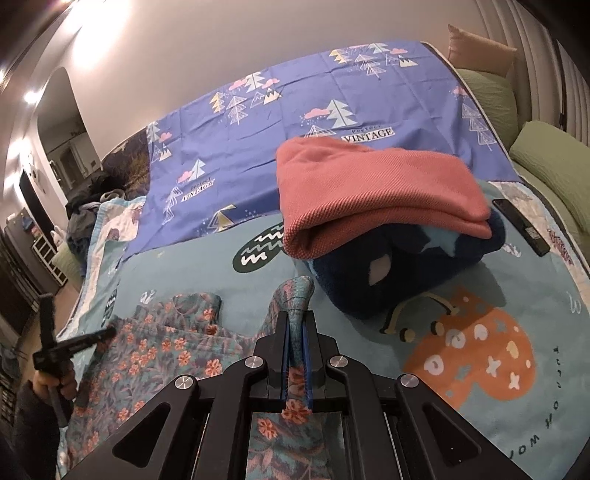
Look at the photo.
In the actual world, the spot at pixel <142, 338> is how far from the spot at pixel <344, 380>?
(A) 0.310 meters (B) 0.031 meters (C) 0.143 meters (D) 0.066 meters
A
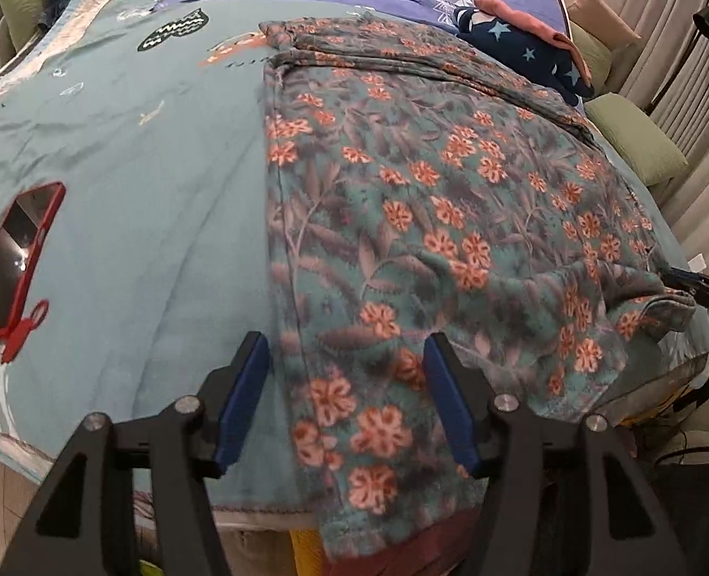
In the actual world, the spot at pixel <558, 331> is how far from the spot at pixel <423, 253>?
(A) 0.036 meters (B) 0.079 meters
B
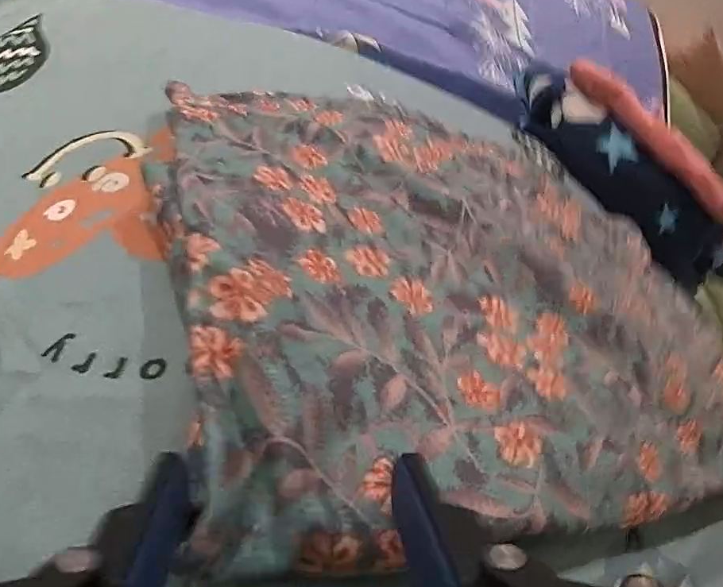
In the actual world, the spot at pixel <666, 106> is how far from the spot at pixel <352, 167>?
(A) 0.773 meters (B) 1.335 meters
B
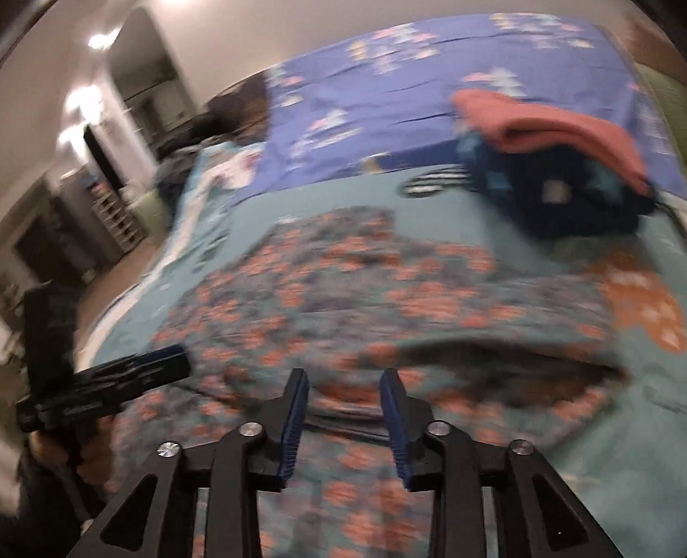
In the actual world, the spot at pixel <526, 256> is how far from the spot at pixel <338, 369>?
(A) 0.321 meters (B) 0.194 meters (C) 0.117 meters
B
